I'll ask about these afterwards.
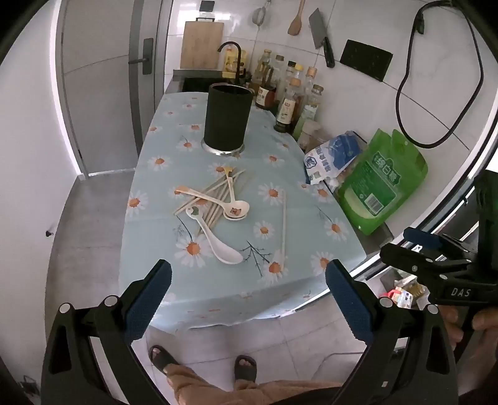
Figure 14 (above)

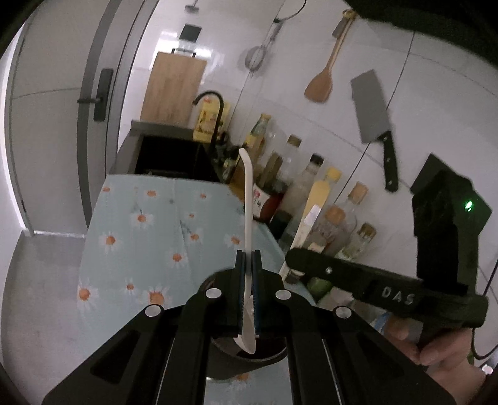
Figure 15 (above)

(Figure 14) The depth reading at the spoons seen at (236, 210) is 36.0 centimeters.
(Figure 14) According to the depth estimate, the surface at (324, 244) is 35.7 centimeters from the camera.
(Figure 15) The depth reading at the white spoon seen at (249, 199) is 15.0 centimeters.
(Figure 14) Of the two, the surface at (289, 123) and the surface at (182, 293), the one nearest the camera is the surface at (182, 293).
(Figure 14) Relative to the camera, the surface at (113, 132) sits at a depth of 120.6 centimeters.
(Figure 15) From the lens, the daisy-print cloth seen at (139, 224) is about 38.8 centimeters away.
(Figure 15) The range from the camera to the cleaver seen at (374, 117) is 33.2 centimeters.
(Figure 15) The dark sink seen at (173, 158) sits 93.9 centimeters from the camera.
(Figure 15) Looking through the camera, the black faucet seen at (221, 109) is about 81.7 centimeters away.
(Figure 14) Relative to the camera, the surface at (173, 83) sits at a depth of 88.4 centimeters.
